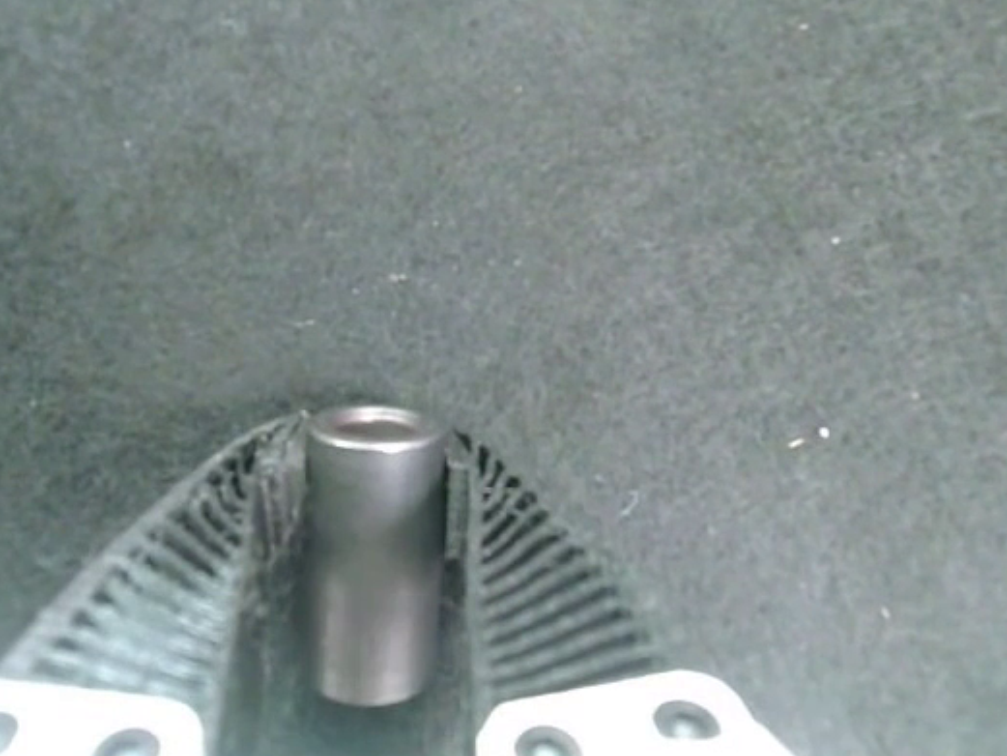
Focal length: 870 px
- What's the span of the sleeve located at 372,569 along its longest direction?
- ~3.7 centimetres
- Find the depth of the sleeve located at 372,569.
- ~11.0 centimetres
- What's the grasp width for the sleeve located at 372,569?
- ~1.7 centimetres
